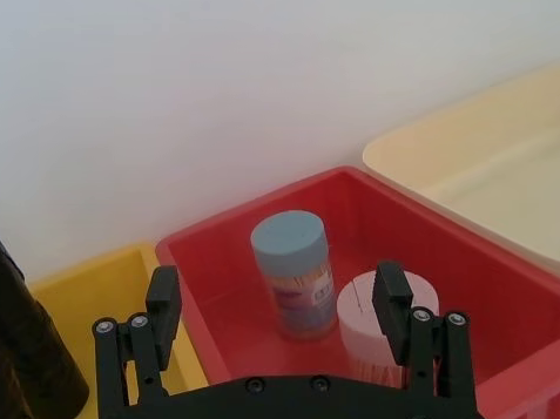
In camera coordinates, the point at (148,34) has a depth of 33.6 centimeters.
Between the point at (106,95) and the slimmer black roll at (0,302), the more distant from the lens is the point at (106,95).
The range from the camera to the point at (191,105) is 36.9 centimeters.
